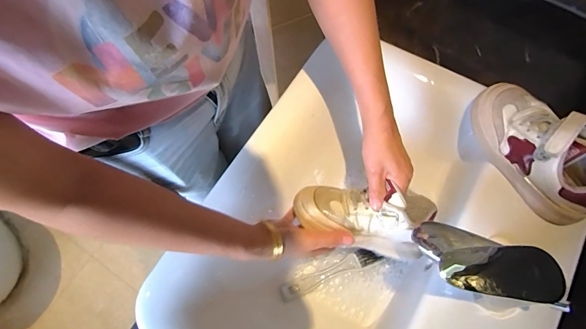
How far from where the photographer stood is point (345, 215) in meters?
0.38

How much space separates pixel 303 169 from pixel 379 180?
0.485 feet

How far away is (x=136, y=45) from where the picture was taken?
18.2 centimetres

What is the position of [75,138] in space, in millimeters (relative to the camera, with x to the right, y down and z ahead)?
(-220, -26, 305)

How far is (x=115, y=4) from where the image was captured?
161 mm

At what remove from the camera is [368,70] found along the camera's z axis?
34.0 centimetres

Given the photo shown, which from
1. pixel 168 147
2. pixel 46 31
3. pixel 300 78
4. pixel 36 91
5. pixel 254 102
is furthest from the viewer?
pixel 254 102

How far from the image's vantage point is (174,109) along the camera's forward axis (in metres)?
0.32

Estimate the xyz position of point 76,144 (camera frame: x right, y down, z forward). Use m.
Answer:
(-0.219, -0.020, 0.307)

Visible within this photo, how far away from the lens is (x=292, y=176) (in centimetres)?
47.3

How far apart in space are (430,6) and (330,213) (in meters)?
0.55

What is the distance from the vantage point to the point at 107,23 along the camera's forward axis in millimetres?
163

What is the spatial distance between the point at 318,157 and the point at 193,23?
1.080 feet

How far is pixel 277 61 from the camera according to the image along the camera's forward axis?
2.993 feet

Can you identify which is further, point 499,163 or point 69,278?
point 69,278

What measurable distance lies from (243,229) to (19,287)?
122.6 cm

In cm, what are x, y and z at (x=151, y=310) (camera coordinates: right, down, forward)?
(-17.2, 17.8, 37.0)

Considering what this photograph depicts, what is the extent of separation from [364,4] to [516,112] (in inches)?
9.76

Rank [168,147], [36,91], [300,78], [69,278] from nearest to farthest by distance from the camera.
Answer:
[36,91]
[168,147]
[300,78]
[69,278]

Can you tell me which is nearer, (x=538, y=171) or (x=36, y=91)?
(x=36, y=91)

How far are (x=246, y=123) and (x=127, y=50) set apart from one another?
409 millimetres

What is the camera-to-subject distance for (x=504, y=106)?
0.41 meters

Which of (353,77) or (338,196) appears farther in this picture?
(338,196)
